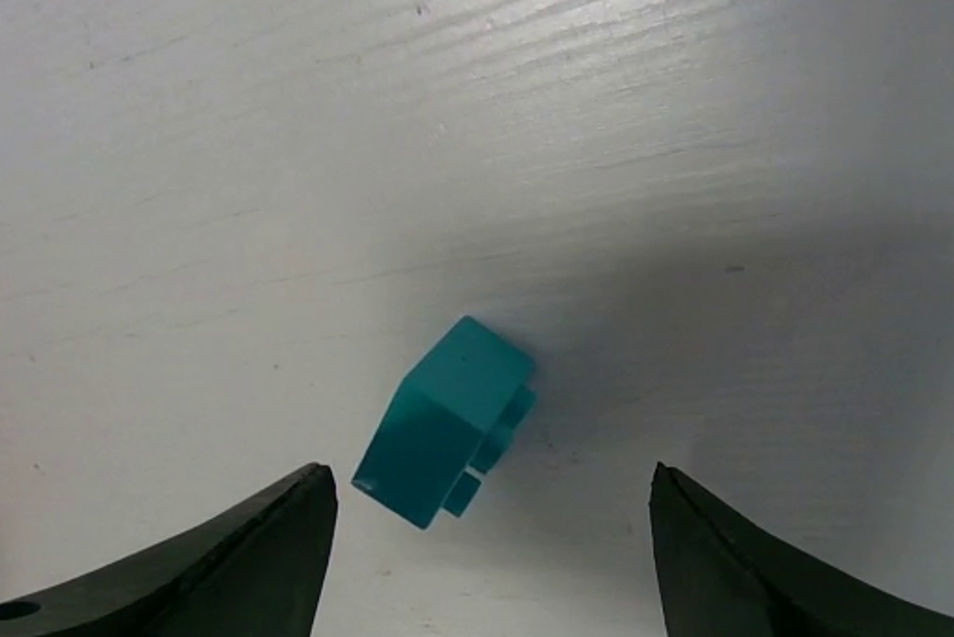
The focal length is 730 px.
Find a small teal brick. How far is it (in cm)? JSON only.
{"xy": [458, 410], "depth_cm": 13.8}
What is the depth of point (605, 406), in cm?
16.3
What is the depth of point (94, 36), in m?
0.158
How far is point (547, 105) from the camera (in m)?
0.135
